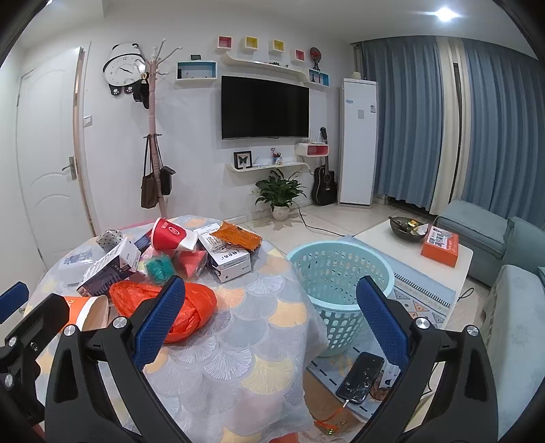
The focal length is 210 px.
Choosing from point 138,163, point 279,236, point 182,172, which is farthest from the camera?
point 279,236

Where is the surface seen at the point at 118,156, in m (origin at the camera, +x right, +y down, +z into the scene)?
(-1.307, -0.554, 1.378)

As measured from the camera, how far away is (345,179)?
2631 mm

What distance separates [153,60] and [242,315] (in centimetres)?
180.7

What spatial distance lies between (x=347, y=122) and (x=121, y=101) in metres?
2.512

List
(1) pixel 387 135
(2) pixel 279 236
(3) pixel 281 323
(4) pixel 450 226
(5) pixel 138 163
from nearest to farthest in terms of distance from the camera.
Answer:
(3) pixel 281 323 → (4) pixel 450 226 → (5) pixel 138 163 → (2) pixel 279 236 → (1) pixel 387 135

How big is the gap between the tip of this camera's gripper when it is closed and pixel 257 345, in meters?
0.130

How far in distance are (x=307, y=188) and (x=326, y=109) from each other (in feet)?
3.679

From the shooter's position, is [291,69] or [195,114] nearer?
[195,114]

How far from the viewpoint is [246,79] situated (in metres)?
1.698

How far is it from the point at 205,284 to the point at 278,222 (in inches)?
78.10

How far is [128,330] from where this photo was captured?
5.5cm

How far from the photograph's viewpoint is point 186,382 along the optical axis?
0.511 feet

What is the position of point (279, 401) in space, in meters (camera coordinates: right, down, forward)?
(0.007, 0.171, 0.145)

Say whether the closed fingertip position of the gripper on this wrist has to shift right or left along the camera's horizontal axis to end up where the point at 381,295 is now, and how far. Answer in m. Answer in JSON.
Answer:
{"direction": "right", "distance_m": 0.051}

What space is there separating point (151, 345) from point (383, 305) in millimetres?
99

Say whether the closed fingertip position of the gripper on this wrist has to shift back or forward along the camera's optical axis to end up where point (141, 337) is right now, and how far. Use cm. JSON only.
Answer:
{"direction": "back", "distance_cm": 7.4}

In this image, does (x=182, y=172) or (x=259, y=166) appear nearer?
(x=182, y=172)

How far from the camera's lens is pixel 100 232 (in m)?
1.447

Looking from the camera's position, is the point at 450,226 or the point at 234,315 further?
the point at 450,226

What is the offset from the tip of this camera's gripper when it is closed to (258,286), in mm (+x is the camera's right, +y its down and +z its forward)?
(-21, 59, 172)

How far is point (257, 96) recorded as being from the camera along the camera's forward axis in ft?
5.993

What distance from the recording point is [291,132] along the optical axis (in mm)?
2200

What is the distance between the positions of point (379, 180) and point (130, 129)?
303.0 centimetres

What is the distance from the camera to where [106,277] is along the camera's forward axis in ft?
0.747

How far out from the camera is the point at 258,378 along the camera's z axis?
0.169 meters

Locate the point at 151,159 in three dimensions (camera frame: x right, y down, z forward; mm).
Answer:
(-919, -475, 1364)
